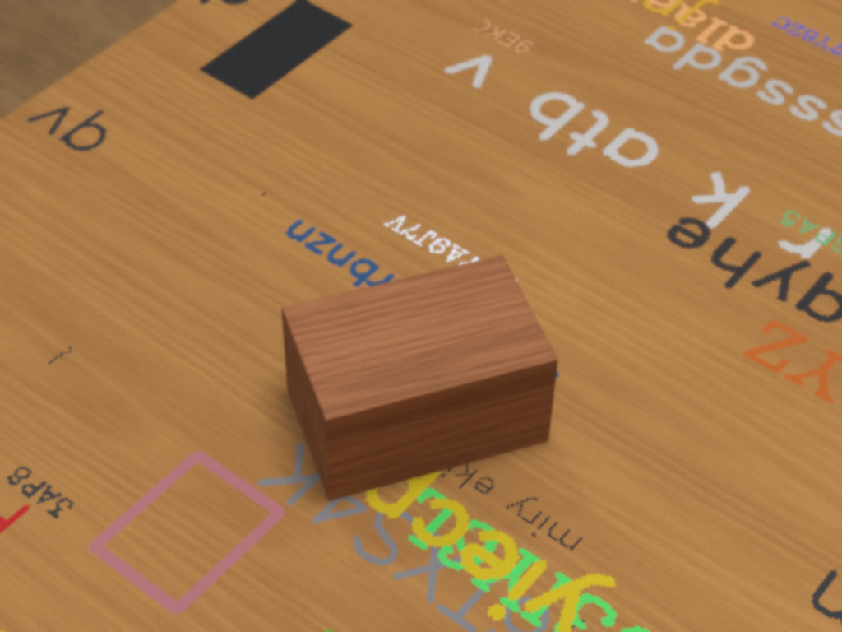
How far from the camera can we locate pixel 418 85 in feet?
1.446

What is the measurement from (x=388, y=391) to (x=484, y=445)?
0.031m

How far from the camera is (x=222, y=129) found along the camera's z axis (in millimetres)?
428

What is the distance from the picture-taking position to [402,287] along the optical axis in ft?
1.154

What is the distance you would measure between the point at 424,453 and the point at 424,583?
29mm

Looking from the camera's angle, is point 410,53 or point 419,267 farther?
point 410,53

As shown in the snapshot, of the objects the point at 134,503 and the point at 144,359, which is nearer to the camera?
the point at 134,503

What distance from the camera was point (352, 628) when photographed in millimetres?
327

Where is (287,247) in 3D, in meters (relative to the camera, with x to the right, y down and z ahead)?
(-0.033, -0.017, 0.399)

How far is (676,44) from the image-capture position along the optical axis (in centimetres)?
45.4

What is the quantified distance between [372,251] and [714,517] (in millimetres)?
108

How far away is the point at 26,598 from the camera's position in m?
0.331

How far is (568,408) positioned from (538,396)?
0.87 inches

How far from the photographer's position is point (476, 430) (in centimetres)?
34.7

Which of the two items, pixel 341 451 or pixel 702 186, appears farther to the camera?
pixel 702 186

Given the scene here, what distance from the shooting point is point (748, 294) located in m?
0.390

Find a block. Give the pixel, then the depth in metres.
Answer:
[418,375], 0.335 metres

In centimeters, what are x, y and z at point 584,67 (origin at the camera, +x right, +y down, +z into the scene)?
(4.5, -6.8, 44.7)
